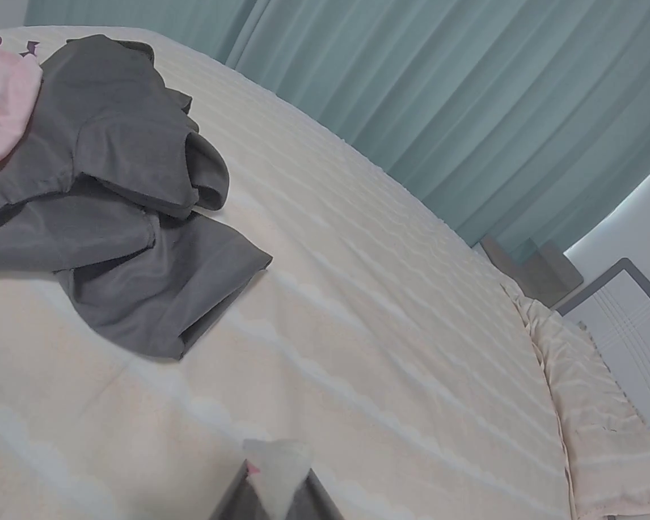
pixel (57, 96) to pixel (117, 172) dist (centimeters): 11.1
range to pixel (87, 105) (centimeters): 18.1
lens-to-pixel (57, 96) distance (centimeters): 17.3
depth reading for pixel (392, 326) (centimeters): 33.8
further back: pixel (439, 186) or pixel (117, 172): pixel (439, 186)
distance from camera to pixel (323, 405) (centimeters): 20.3
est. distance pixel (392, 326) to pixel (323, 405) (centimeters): 16.0
